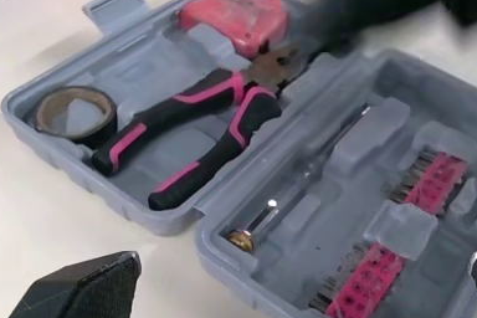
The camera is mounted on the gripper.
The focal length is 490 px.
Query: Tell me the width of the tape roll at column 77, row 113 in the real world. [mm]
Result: 43 mm
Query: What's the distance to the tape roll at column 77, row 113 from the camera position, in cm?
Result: 26.3 cm
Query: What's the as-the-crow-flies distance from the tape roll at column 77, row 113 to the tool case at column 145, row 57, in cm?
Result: 6.2 cm
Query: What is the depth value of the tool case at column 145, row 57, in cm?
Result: 29.8 cm
